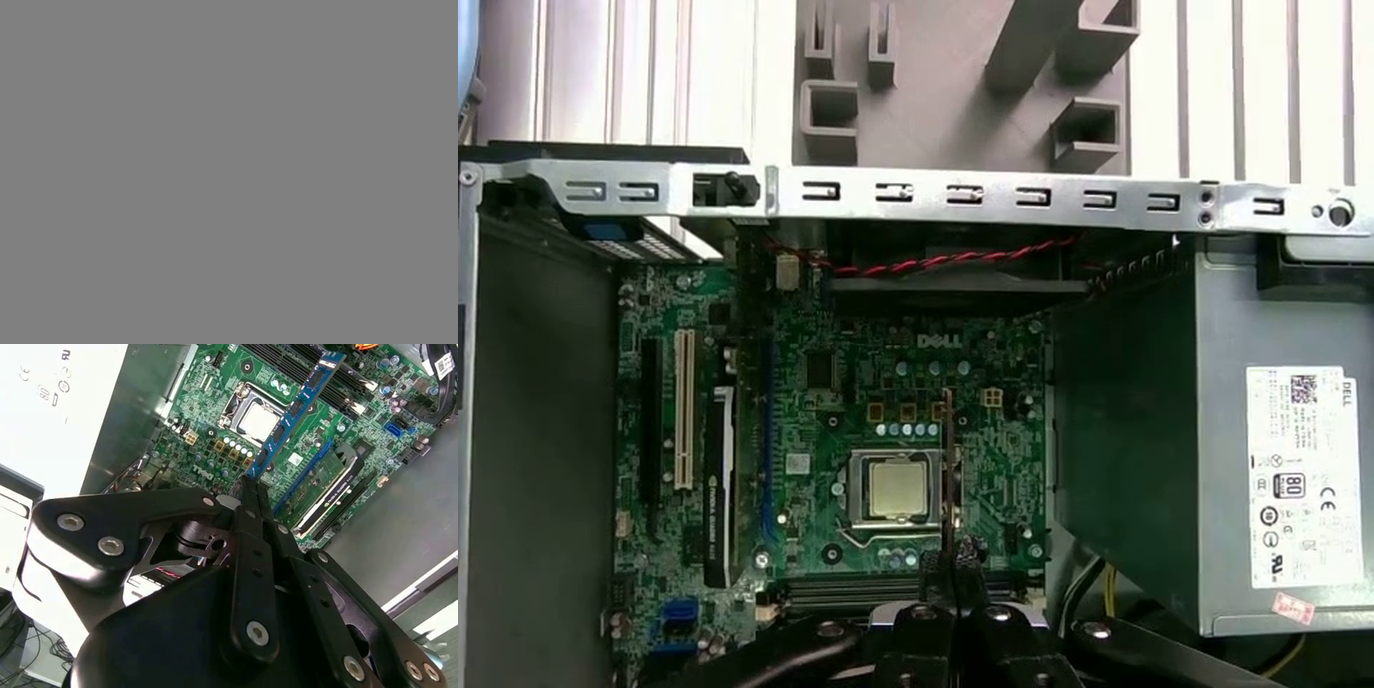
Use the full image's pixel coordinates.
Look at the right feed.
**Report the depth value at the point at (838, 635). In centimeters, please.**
10 cm

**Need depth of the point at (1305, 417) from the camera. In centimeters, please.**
20 cm

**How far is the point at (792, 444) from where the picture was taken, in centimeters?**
32 cm

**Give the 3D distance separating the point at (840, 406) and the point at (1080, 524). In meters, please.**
0.15 m

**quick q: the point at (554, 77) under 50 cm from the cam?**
yes

